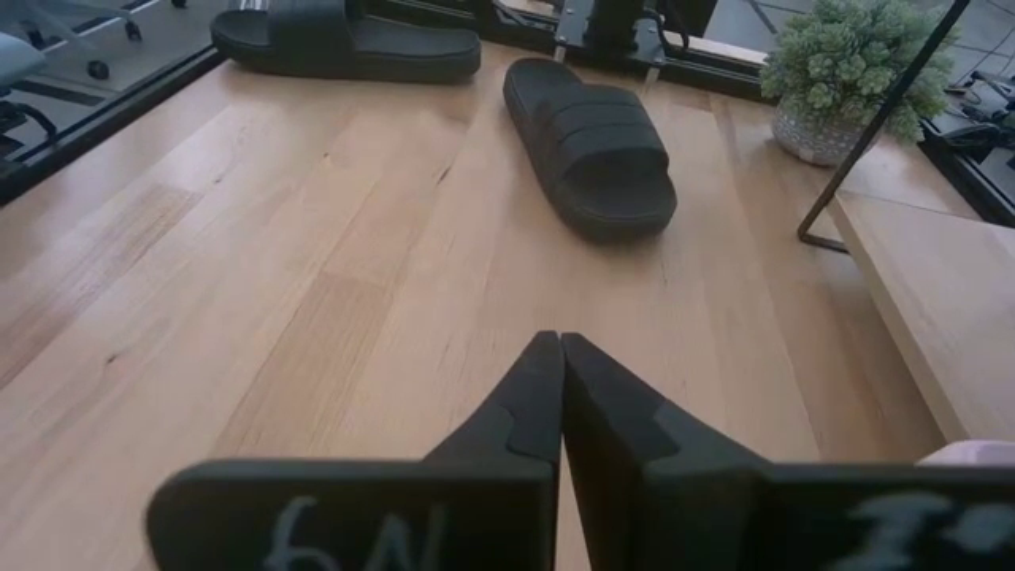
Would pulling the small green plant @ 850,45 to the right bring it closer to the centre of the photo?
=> no
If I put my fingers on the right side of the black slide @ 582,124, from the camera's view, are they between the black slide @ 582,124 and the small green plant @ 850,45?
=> yes
